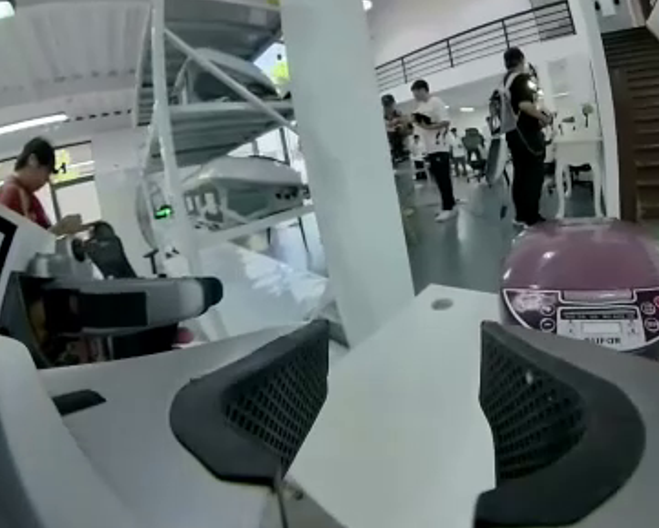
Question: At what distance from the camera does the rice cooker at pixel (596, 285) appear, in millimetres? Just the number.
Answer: 224

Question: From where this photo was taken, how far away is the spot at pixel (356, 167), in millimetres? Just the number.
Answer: 881

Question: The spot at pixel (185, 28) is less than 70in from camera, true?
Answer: yes

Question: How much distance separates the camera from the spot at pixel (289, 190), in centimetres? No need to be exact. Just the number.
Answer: 109

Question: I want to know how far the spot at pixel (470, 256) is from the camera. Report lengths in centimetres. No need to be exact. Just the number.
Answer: 213

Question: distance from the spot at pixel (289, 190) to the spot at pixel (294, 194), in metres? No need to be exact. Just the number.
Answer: 0.03

